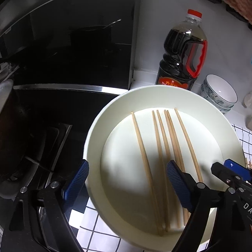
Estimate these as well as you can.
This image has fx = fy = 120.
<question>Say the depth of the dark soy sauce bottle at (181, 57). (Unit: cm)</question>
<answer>20.2 centimetres or so.</answer>
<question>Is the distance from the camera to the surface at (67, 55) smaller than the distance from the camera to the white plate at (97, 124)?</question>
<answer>no</answer>
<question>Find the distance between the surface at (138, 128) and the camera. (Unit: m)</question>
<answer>Estimated at 0.235 metres.</answer>
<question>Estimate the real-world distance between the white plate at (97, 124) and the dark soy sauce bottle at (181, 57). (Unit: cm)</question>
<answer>Around 21.6 centimetres, point to point.</answer>
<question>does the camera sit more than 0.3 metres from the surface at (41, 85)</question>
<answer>yes</answer>
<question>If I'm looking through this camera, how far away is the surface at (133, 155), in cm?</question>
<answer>Roughly 20.3 centimetres from the viewpoint.</answer>
